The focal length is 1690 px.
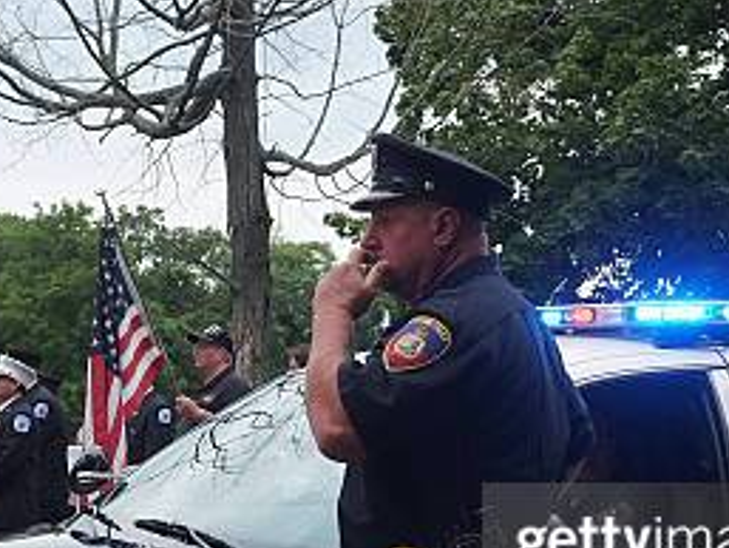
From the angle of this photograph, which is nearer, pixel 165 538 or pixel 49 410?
pixel 165 538

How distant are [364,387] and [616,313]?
5.82 ft

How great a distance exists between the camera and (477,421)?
299 cm

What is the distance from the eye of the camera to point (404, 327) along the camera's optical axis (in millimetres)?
2998

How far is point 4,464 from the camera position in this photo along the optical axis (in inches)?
327

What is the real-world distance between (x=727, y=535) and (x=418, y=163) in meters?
1.57

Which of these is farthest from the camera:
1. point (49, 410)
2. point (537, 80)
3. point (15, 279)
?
point (15, 279)

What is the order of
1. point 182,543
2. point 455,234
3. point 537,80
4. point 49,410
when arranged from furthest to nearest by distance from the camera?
point 537,80
point 49,410
point 182,543
point 455,234

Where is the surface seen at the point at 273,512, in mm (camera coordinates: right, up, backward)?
(-220, -578, -4074)

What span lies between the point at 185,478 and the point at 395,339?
169cm

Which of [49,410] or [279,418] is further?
[49,410]

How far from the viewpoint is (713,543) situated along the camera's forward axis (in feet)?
13.6

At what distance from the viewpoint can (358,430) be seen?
9.52ft

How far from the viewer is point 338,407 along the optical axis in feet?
9.54

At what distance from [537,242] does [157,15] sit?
14605 mm

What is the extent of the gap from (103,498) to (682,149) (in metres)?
18.5

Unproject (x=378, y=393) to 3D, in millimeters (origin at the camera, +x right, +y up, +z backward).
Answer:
(24, -204, -2891)

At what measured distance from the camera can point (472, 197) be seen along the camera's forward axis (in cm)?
320

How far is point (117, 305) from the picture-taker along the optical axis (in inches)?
422

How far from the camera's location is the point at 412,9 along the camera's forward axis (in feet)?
32.6

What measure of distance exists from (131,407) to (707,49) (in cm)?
1704

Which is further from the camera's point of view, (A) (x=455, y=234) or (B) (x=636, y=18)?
(B) (x=636, y=18)

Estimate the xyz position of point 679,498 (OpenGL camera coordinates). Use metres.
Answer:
(0.78, -0.56, -4.20)
